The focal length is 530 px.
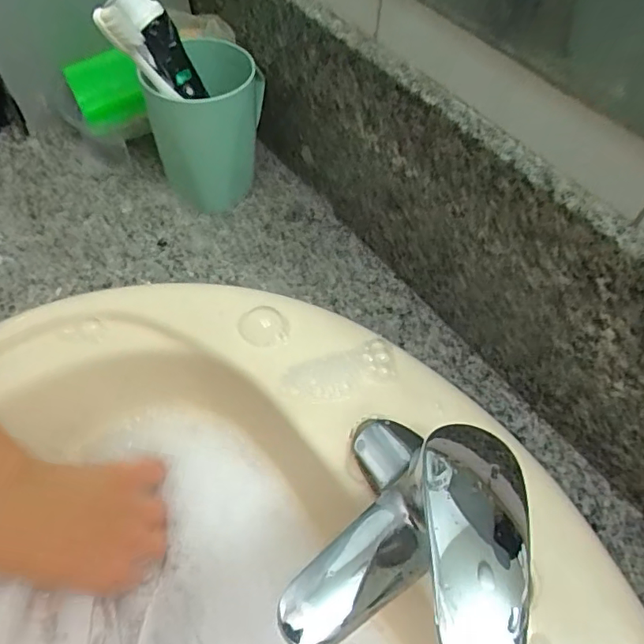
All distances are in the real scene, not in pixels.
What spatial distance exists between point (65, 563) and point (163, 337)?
0.151 m

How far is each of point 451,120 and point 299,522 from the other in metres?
0.269

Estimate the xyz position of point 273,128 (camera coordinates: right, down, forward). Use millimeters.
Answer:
(-44, -176, 478)

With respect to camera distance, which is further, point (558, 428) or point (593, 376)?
point (558, 428)

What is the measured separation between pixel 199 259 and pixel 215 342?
3.65 inches

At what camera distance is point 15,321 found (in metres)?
0.370

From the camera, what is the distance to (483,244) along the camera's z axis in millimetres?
329

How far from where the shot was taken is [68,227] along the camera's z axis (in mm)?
438

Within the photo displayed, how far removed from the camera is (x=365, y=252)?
44.2 centimetres

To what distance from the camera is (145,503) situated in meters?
0.355

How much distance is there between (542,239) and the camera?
288 millimetres

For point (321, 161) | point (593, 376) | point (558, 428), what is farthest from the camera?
point (321, 161)

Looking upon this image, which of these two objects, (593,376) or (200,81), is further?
(200,81)

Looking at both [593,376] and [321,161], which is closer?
[593,376]

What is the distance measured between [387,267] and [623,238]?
0.202 meters

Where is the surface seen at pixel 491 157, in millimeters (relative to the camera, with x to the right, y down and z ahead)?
(93, -90, 290)

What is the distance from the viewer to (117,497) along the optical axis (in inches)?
13.02

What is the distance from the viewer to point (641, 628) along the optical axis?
29.1cm

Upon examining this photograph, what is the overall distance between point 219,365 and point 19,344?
0.452 ft

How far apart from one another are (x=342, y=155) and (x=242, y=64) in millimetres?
101

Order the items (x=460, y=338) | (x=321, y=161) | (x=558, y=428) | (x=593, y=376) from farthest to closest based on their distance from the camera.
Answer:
1. (x=321, y=161)
2. (x=460, y=338)
3. (x=558, y=428)
4. (x=593, y=376)

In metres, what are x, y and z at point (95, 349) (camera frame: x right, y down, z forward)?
(-0.159, 0.019, 0.368)

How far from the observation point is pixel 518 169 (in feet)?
0.921
